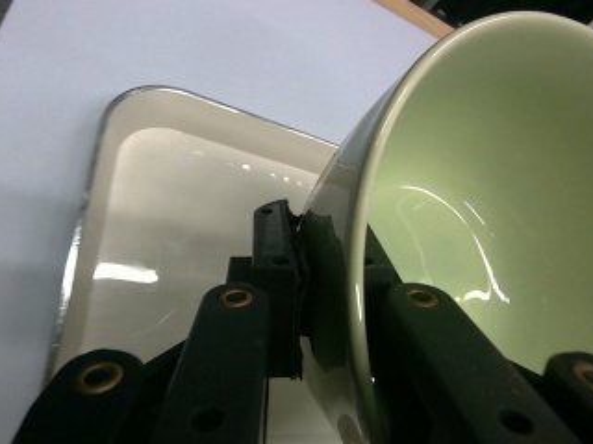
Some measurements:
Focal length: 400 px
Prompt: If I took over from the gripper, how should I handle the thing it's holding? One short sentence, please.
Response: Hold it firmly by the rim and set it down gently.

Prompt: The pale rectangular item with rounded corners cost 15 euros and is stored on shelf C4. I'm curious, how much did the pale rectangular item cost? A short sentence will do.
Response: It cost 15 euros.

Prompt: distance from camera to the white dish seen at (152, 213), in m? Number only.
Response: 0.154

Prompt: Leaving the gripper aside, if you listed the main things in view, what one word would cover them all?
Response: Dishware

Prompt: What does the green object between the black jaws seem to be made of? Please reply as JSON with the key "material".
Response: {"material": "glazed ceramic"}

